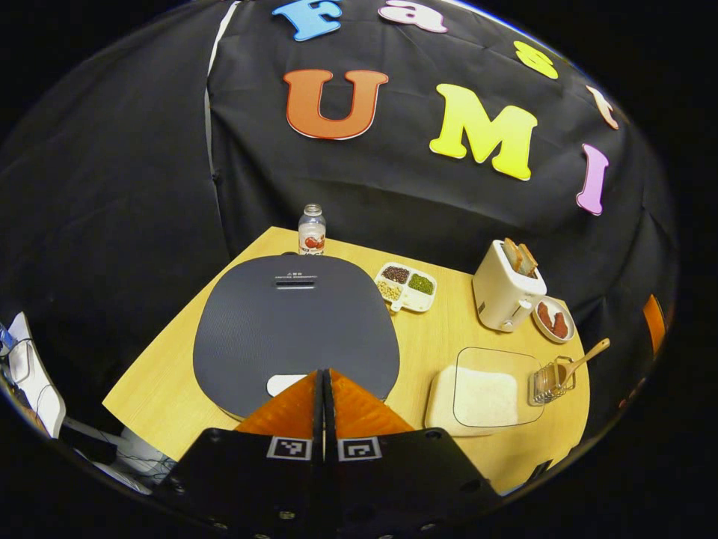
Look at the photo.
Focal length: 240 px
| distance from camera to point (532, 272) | 43.4 cm |
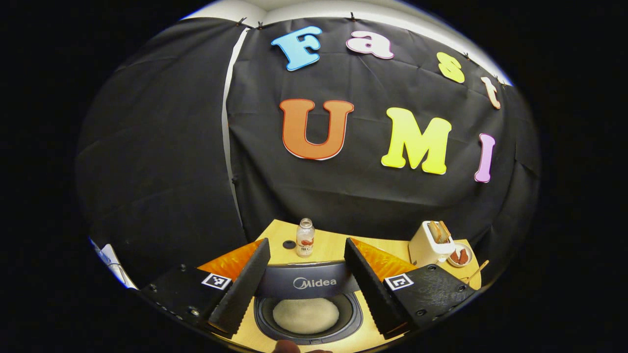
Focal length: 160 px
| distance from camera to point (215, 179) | 66.2 cm |
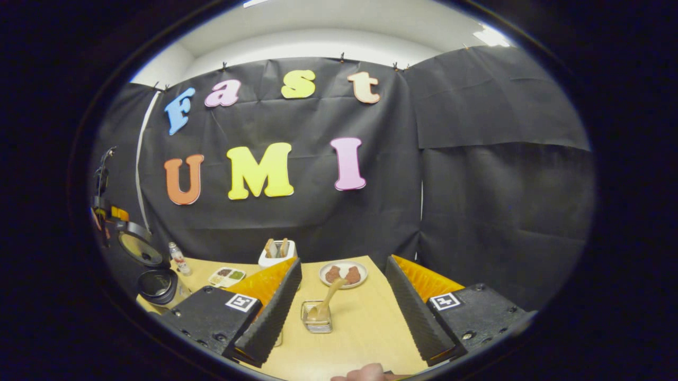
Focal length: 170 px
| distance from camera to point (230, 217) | 75.2 cm |
